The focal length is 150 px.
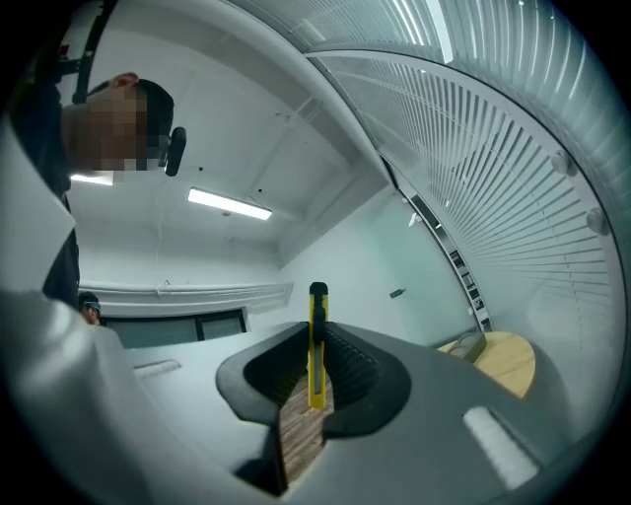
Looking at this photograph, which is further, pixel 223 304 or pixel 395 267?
pixel 223 304

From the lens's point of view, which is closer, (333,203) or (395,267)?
(395,267)

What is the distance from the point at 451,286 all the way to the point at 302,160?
9.622 feet

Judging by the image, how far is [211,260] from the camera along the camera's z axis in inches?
102.68

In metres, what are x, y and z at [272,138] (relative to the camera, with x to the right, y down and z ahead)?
(-0.640, -1.597, 1.799)

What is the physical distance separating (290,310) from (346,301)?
157.3 centimetres

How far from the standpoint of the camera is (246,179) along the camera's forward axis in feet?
7.208

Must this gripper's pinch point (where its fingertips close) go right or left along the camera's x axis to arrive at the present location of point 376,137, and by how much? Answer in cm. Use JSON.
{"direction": "right", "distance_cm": 55.5}

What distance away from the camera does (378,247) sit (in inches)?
87.17

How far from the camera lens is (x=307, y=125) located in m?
1.716

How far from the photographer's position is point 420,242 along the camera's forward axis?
5.962 ft

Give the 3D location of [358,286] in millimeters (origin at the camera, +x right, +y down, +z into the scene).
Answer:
(676, 603, 2364)

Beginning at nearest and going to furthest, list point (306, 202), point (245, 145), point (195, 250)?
point (245, 145)
point (195, 250)
point (306, 202)

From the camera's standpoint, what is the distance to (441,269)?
5.298 ft

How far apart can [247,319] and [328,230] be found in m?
2.466

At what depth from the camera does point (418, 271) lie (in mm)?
1801

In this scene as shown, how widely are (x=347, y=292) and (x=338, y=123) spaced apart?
9.025 feet

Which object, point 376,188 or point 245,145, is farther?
point 376,188

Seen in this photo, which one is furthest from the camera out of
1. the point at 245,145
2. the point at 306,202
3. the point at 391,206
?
the point at 306,202

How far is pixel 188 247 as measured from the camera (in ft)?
7.776

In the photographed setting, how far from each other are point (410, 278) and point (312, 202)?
2.480m

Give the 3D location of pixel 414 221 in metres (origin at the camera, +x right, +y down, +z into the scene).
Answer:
(1.388, -0.406, 1.889)

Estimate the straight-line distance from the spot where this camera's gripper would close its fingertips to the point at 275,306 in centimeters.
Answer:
359.3

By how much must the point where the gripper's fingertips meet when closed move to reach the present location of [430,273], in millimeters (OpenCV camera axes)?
(1516, 265, 1593)

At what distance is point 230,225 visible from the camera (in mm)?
2889

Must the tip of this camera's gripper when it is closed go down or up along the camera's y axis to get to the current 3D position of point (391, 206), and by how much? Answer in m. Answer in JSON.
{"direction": "up", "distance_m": 0.723}

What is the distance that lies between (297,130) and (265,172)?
834 mm
